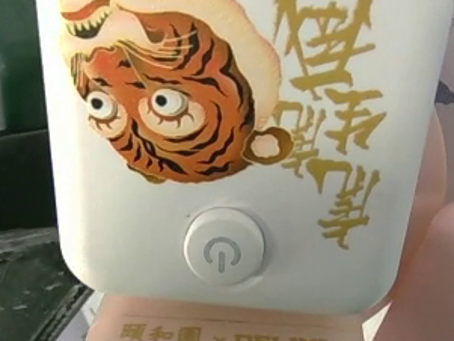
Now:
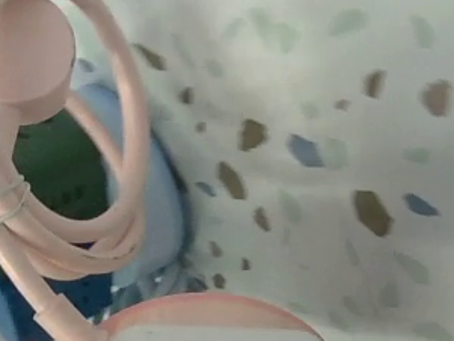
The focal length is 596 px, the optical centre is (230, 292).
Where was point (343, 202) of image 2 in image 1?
hidden
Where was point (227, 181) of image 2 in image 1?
hidden
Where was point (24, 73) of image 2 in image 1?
out of view
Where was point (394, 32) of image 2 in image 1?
out of view
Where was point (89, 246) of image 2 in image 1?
hidden
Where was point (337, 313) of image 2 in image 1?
hidden
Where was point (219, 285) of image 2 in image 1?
hidden
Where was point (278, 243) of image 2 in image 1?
hidden
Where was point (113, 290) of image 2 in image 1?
hidden
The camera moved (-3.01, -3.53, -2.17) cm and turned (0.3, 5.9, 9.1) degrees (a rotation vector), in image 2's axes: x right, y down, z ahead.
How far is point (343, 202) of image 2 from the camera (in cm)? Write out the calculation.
Same point in image 1: hidden, so can't triangulate
Depth: about 21.6 cm
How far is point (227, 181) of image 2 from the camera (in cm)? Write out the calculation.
Same point in image 1: hidden, so can't triangulate
Depth: about 25.9 cm
